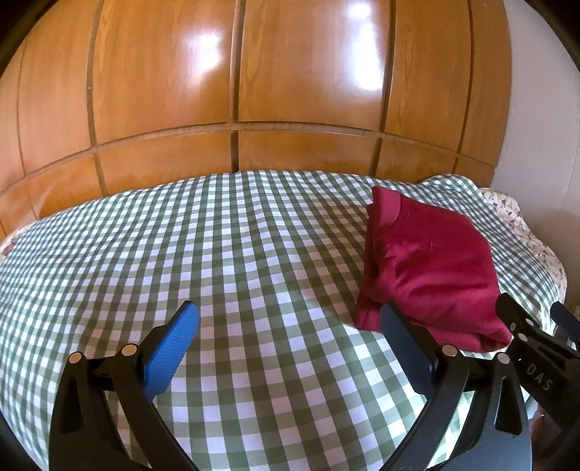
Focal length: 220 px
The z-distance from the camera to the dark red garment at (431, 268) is 201 mm.
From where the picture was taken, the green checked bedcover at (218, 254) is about 300 mm away.
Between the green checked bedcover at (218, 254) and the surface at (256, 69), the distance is 417 mm.
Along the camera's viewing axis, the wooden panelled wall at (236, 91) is 413 mm out.
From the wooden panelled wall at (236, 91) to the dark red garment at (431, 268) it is 507 mm.
